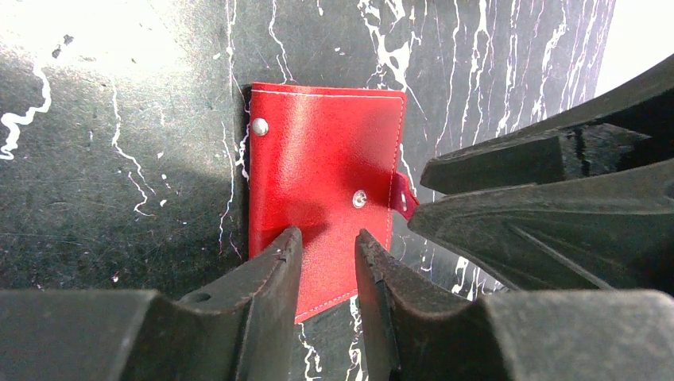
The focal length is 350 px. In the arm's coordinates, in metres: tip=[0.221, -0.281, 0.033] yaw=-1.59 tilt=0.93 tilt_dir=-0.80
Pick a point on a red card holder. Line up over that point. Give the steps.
Red card holder: pixel (323, 155)
Where the gripper would land: (310, 228)
Offset right in the picture ≈ 0.006 m
Offset up in the picture ≈ 0.033 m
Picture right, in the arm's axes = (cos(yaw), sin(yaw)) = (cos(-1.59), sin(-1.59)) = (-0.019, -1.000)
Picture up, in the arm's axes = (-sin(yaw), cos(yaw)) = (1.000, -0.019)
Move = offset right × picture right + offset up × picture up = 0.006 × (-0.019, -1.000) + 0.033 × (1.000, -0.019) = (0.033, -0.007) m
Target = tip + move = (0.221, -0.281) + (0.033, -0.007) = (0.254, -0.288) m
Distance to move = √(0.033² + (-0.007)²) = 0.034 m
Lined up before moving (within 0.02 m)? 0.034 ≥ 0.02, so no
